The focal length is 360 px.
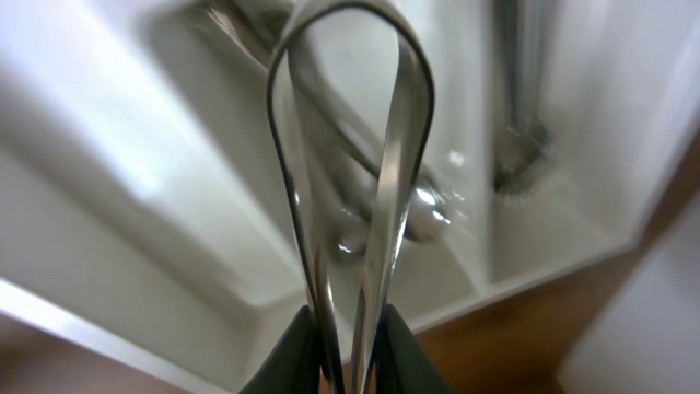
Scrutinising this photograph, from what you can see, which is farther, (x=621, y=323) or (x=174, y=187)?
(x=621, y=323)

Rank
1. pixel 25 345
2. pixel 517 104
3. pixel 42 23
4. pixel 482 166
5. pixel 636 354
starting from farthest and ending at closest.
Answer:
pixel 636 354 → pixel 25 345 → pixel 517 104 → pixel 482 166 → pixel 42 23

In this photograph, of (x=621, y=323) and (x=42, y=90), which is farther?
(x=621, y=323)

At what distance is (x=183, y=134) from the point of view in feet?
0.544

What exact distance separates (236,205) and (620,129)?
0.222 metres

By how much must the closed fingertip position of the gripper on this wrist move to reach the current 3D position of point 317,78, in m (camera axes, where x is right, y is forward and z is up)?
(-0.015, 0.070, 0.089)

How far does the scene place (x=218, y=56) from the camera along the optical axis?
0.146m

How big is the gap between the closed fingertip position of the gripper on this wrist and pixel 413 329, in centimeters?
18.9

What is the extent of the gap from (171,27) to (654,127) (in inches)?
9.29

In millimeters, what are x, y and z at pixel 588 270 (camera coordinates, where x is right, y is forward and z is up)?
(280, 415, -86)

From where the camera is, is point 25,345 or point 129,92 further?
point 25,345

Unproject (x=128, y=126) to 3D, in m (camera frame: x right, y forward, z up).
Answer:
(-0.099, 0.157, 0.032)

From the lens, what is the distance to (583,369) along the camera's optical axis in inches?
25.26

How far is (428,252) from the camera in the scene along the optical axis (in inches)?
10.69

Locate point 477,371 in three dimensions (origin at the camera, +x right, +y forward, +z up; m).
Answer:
(0.200, 0.560, -0.276)

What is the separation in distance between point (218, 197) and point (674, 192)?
0.416m

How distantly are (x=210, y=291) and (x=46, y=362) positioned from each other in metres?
0.140

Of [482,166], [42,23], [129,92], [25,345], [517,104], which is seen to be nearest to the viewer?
[42,23]

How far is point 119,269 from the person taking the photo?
18.7 cm

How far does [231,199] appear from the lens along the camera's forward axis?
198mm

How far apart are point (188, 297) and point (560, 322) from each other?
509 millimetres

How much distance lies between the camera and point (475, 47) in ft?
0.422

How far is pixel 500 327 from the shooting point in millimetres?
457

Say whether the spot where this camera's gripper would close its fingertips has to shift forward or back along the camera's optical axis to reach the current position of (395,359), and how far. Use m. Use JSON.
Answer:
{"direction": "back", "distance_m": 0.031}

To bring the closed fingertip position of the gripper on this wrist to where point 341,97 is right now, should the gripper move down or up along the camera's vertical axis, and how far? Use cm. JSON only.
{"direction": "up", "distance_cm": 8.3}

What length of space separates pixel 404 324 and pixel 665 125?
197mm

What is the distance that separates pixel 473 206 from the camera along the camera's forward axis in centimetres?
19.8
